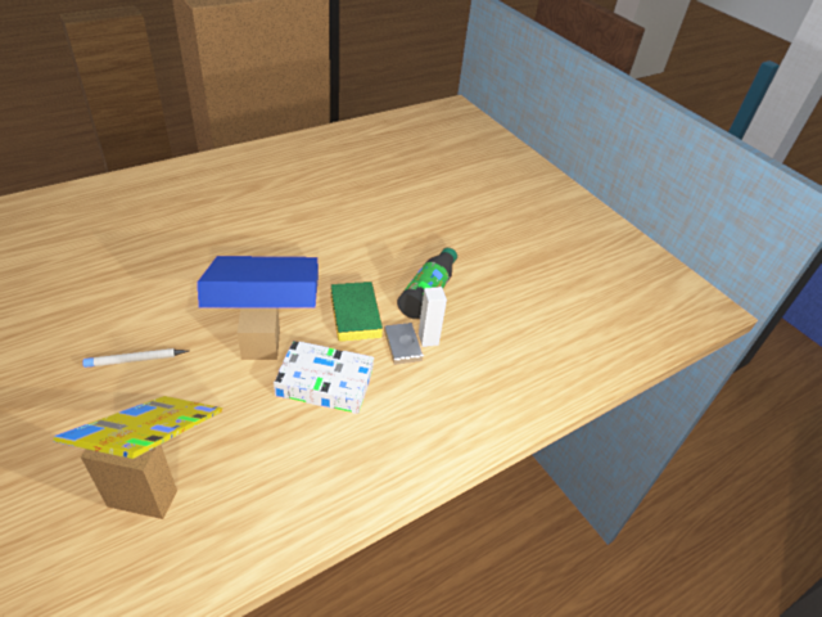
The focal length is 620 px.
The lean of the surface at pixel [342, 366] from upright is 90 degrees.
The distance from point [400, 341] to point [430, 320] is 3 in.
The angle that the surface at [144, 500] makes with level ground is 90 degrees.
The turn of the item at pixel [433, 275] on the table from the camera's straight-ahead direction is 22 degrees.
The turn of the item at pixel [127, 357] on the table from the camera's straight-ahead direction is 72 degrees.
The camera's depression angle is 45 degrees.
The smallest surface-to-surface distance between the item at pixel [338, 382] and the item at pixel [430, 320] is 4 in.
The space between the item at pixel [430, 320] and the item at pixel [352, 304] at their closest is 2 in.
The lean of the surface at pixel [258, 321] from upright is 90 degrees.
